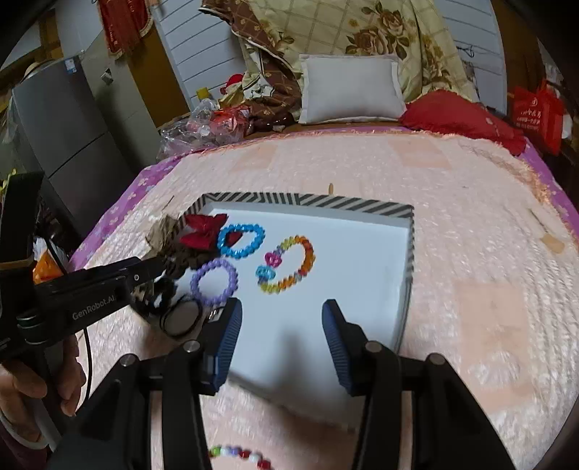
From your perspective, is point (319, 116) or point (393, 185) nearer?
point (393, 185)

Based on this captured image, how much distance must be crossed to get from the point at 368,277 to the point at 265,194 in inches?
7.10

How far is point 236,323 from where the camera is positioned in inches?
4.28

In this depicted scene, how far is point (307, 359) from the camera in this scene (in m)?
0.174

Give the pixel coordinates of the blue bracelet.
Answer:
(241, 240)

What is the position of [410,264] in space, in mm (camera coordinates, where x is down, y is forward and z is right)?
(15, 177, 120)

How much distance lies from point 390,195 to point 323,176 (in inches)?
4.96

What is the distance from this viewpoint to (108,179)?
106.3 cm

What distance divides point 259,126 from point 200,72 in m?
0.587

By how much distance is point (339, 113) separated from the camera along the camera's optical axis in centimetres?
67.2

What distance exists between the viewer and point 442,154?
0.323 m

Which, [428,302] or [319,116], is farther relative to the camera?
[319,116]

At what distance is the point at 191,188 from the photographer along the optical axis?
50.6cm

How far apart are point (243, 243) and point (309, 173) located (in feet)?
0.631

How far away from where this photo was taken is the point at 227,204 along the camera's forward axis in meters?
0.361

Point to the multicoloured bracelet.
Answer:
(288, 264)

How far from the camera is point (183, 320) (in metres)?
0.235

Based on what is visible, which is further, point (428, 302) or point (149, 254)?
point (149, 254)

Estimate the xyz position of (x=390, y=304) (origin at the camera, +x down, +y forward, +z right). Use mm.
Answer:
(53, 184, 103)
